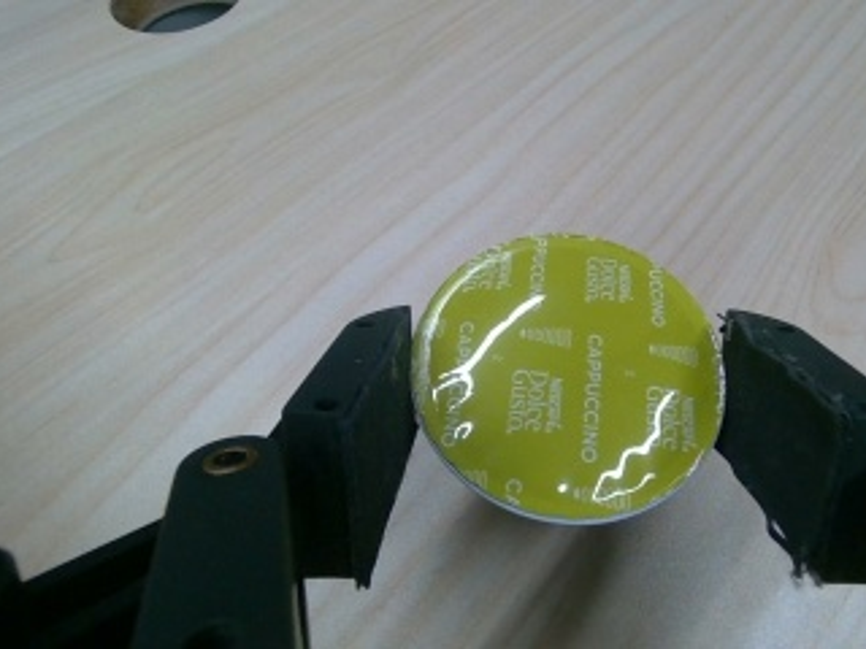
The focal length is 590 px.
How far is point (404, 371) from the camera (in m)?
0.09
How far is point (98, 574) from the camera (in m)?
0.06
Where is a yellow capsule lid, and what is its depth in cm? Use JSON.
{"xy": [569, 369], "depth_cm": 8.4}
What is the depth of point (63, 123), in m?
0.19
